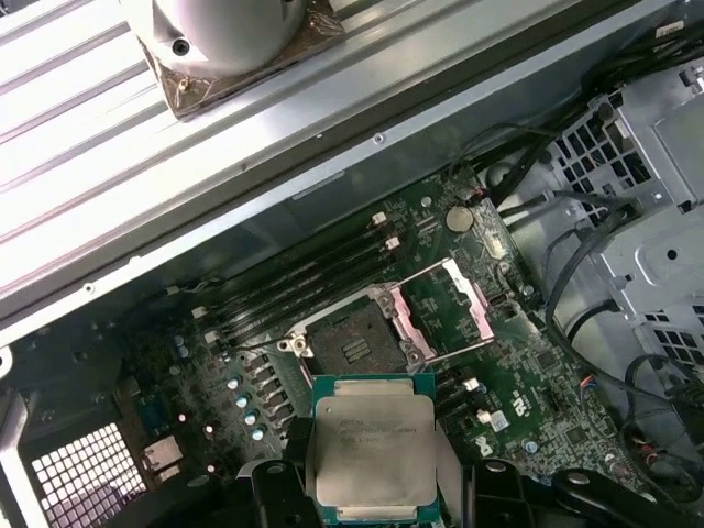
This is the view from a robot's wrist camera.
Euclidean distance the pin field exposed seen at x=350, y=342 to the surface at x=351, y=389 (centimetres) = 16
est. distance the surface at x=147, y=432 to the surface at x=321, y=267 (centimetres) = 17
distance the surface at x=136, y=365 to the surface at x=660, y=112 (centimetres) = 38
